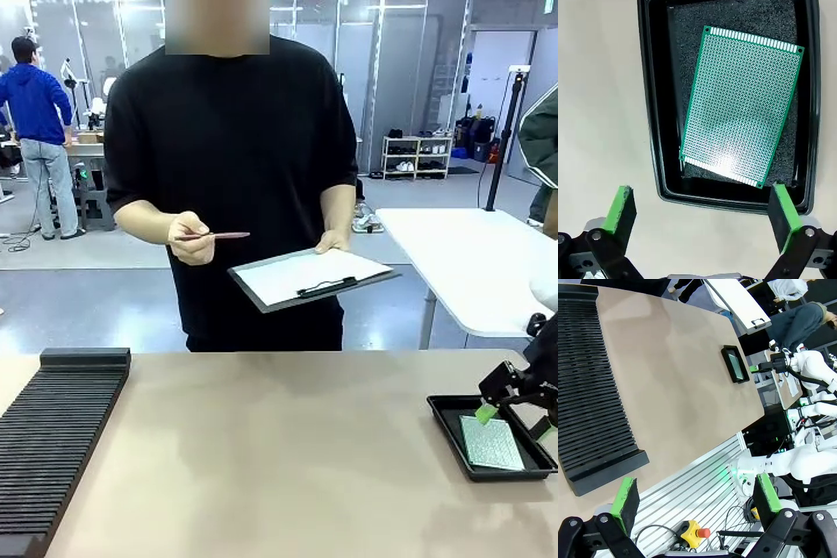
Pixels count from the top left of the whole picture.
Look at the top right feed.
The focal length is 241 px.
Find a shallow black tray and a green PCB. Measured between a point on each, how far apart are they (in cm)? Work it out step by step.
Shallow black tray: pixel (651, 92), depth ≈ 19.8 cm
Green PCB: pixel (741, 105), depth ≈ 18.9 cm
Gap across the image ≈ 7.5 cm
Depth gap = 19.8 − 18.9 = 0.9 cm
Straight-line distance = √(gap across the image² + depth gap²) = √(7.5² + 0.9²) = 7.6 cm
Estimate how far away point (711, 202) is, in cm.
20.2
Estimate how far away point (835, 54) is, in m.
0.16
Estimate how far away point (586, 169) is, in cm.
29.5
